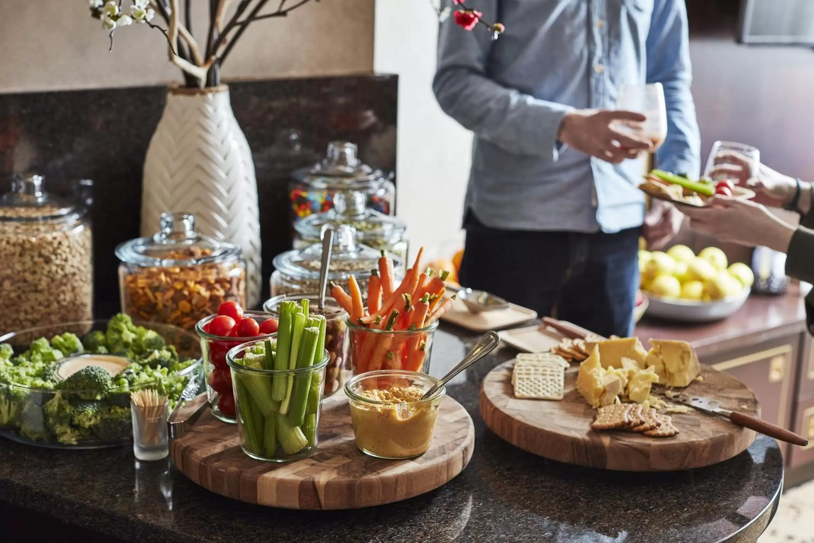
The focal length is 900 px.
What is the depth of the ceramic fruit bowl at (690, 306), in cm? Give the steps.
Endpoints: (646, 310), (743, 304)
Real size ≈ 31.1 cm
Size in pixels = √((743 - 646)² + (310 - 304)²) = 97 px
Depth = focal length × real size / size in pixels = 900 × 31.1 / 97 = 288.6 cm
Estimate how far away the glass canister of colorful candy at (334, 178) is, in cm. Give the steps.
Endpoints: (289, 185), (394, 185)
Real size ≈ 23.7 cm
Size in pixels = 394 - 289 = 105 px
Depth = focal length × real size / size in pixels = 900 × 23.7 / 105 = 203.1 cm
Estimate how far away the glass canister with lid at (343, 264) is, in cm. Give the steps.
Endpoints: (272, 262), (399, 257)
Real size ≈ 21.9 cm
Size in pixels = √((399 - 272)² + (262 - 257)²) = 127 px
Depth = focal length × real size / size in pixels = 900 × 21.9 / 127 = 155.2 cm
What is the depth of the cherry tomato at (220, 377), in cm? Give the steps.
Endpoints: (219, 368), (219, 392)
Real size ≈ 3.3 cm
Size in pixels = 392 - 368 = 24 px
Depth = focal length × real size / size in pixels = 900 × 3.3 / 24 = 123.8 cm
